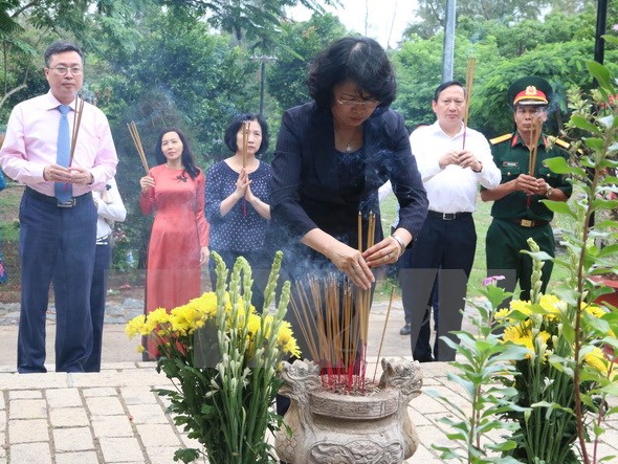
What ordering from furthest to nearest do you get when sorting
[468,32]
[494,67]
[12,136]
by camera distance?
[468,32], [494,67], [12,136]

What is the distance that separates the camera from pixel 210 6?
674cm

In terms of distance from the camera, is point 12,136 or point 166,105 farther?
point 166,105

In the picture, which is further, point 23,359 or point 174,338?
point 23,359

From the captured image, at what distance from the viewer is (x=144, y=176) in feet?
18.5

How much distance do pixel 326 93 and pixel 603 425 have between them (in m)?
2.15

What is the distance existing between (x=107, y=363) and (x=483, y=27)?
6.18 meters

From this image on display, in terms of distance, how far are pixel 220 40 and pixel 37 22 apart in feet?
4.57

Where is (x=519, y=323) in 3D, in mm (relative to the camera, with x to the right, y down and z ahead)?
(638, 277, 2723)

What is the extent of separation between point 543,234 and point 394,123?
7.80 ft

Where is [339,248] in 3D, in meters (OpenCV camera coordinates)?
(0.09, 0.05, 2.62)

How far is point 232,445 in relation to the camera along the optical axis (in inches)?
96.5

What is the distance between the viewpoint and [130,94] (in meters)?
6.70

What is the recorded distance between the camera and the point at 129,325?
2.67m

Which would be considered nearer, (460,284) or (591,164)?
(591,164)

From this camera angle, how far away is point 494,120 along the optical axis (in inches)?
294

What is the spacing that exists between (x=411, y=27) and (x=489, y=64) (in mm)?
1151

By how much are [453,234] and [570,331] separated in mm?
3644

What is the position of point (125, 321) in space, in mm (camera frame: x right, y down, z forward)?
(-1478, 716, 7219)

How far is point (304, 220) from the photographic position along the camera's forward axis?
2.77m

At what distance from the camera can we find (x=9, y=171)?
4.42m

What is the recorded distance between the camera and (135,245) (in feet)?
22.5

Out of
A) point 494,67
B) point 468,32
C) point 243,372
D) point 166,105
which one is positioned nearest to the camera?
point 243,372
